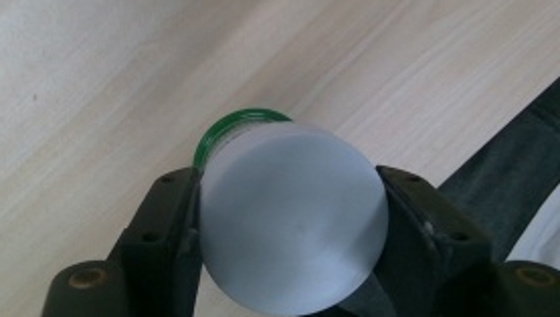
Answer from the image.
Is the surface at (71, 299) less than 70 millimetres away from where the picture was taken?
Yes.
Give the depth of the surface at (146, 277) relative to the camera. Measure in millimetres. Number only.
69
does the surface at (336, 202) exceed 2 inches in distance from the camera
Yes.
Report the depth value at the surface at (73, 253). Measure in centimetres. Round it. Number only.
19
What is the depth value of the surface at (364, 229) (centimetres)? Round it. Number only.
9
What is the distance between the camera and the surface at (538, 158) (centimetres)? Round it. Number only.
33
